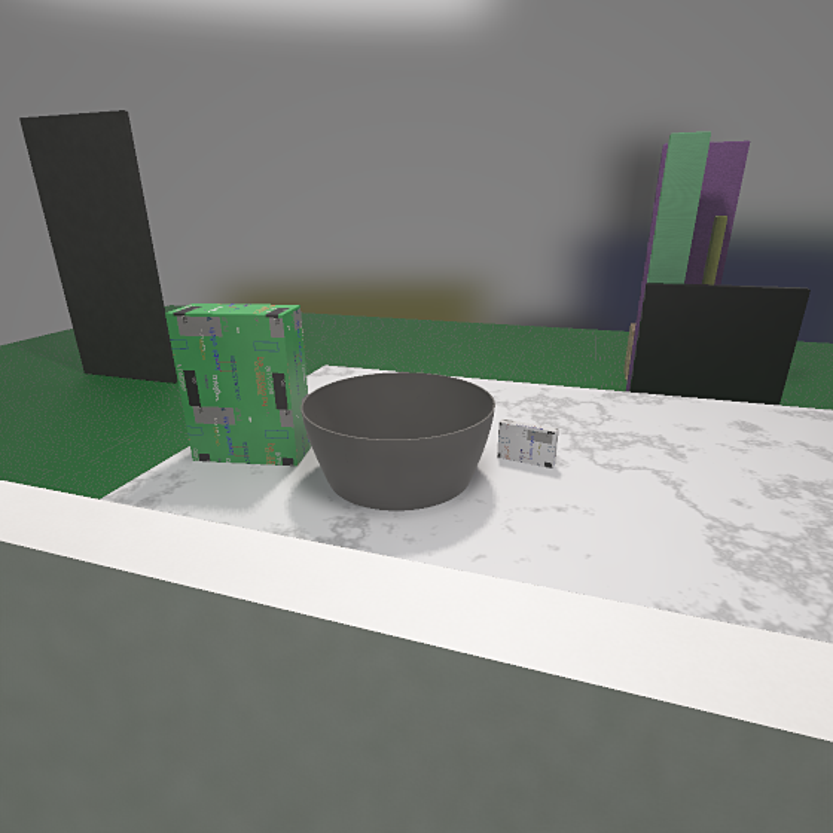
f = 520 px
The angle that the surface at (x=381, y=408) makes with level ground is 75 degrees.
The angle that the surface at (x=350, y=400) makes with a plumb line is 12 degrees.
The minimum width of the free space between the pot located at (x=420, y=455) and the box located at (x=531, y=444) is 2.9 centimetres.
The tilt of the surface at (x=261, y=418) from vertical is 0 degrees.
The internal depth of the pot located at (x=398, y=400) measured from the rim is 9.9 centimetres.
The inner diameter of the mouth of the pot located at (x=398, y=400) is 24.2 centimetres.
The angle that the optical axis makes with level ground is 22 degrees.
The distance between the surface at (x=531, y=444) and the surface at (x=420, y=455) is 21.3 centimetres.
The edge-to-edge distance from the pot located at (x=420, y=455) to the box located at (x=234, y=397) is 2.1 centimetres.
